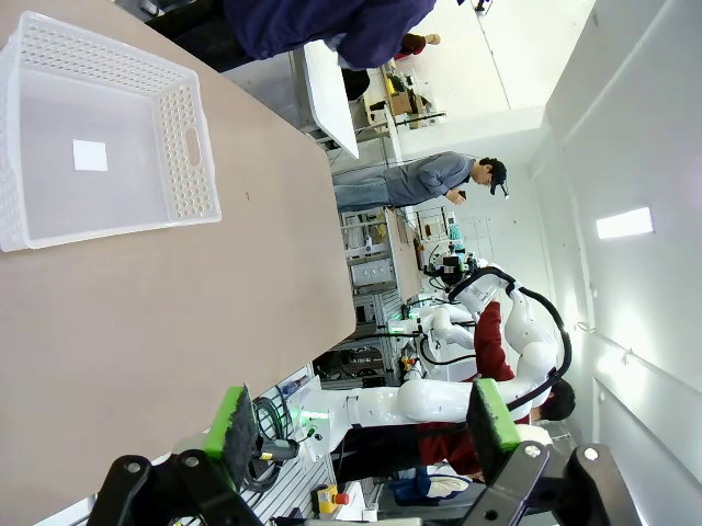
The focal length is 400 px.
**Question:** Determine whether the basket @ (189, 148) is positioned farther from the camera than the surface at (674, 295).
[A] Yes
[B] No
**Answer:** B

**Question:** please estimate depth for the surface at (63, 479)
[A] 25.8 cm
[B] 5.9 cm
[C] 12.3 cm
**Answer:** A

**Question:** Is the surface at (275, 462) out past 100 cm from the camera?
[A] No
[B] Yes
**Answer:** A

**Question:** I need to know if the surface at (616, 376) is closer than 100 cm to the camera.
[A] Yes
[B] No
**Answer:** B

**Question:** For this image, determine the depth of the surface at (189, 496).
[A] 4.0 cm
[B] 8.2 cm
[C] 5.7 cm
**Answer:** B

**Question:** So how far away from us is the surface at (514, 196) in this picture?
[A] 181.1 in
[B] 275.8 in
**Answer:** A

